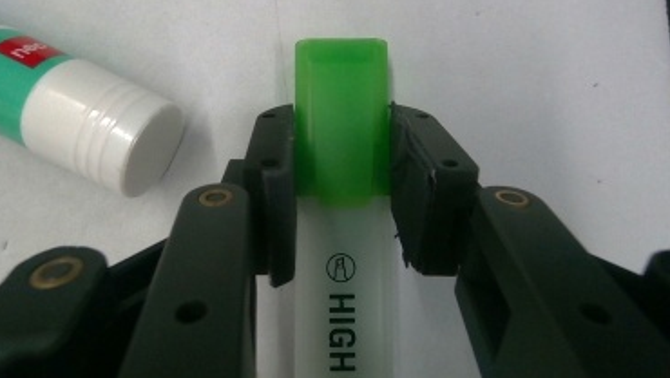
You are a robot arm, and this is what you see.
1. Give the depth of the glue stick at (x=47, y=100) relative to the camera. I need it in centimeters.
8.1 centimeters
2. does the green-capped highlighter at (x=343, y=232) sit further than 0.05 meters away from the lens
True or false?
true
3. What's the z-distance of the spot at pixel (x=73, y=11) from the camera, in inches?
4.1 inches
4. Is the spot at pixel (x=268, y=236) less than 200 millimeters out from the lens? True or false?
true
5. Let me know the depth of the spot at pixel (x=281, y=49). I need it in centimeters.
10.7 centimeters
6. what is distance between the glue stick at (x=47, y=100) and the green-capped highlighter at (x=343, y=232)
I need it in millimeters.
72 millimeters
